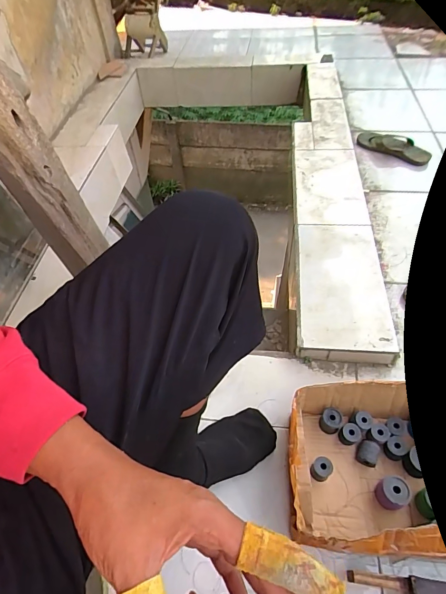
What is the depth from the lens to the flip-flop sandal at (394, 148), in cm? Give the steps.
Opposite edges: (357, 134), (431, 158)
Actual size across the view ≈ 28.0 cm
Apparent size = √((431 − 357)² + (158 − 134)²) = 78 px
Focal length ≈ 360 px
Depth = focal length × actual size ÷ apparent size = 360 × 28.0 ÷ 78 = 129.2 cm
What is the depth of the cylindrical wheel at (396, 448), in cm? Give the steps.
Opposite edges: (403, 437), (387, 458)
Actual size across the view ≈ 4.6 cm
Apparent size = √((403 − 387)² + (458 − 437)²) = 26 px
Depth = focal length × actual size ÷ apparent size = 360 × 4.6 ÷ 26 = 63.7 cm
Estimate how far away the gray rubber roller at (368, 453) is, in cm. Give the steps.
Opposite edges: (371, 440), (363, 465)
Actual size across the view ≈ 4.7 cm
Apparent size = √((371 − 363)² + (465 − 440)²) = 26 px
Depth = focal length × actual size ÷ apparent size = 360 × 4.7 ÷ 26 = 65.1 cm
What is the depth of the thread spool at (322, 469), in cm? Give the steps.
Opposite edges: (321, 456), (321, 482)
Actual size across the view ≈ 4.6 cm
Apparent size = 482 − 456 = 26 px
Depth = focal length × actual size ÷ apparent size = 360 × 4.6 ÷ 26 = 63.7 cm
